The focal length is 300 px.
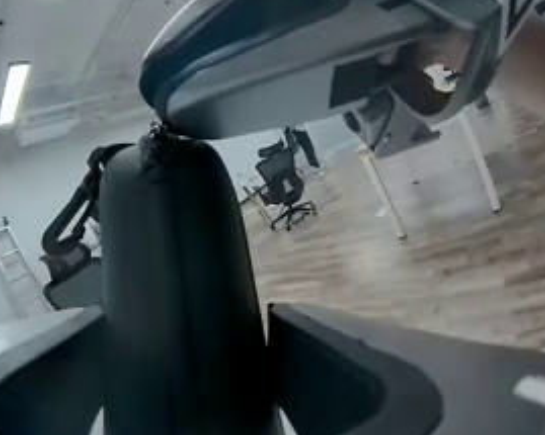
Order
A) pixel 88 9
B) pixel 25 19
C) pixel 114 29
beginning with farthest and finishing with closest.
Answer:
pixel 114 29
pixel 88 9
pixel 25 19

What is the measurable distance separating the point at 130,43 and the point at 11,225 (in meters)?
3.344

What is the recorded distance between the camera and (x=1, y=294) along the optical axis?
325.6 cm

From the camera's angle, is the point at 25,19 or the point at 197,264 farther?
the point at 25,19

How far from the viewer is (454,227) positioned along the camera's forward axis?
2131mm

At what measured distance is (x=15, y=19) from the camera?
1833mm

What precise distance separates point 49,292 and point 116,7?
3.262 metres

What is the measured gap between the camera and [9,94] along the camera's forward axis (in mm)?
2174

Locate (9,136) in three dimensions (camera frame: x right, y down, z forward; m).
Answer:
(-4.085, -1.162, 3.531)

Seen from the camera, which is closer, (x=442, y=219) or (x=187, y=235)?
(x=187, y=235)

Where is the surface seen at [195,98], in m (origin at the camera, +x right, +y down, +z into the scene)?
(-0.025, -0.041, 0.097)

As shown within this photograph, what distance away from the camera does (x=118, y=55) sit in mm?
3780

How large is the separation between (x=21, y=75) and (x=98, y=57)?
1.712 m

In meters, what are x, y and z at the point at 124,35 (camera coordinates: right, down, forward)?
(-1.948, -2.506, 3.370)

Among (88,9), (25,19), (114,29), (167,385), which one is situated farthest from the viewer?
(114,29)

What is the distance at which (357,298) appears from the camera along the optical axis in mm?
2168

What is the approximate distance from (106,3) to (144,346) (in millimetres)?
3835

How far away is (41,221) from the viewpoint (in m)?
3.865

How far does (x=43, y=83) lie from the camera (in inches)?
125.13

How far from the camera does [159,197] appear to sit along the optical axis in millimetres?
100

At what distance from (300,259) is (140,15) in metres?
3.600

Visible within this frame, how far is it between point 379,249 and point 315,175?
2.430 m

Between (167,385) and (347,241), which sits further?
(347,241)
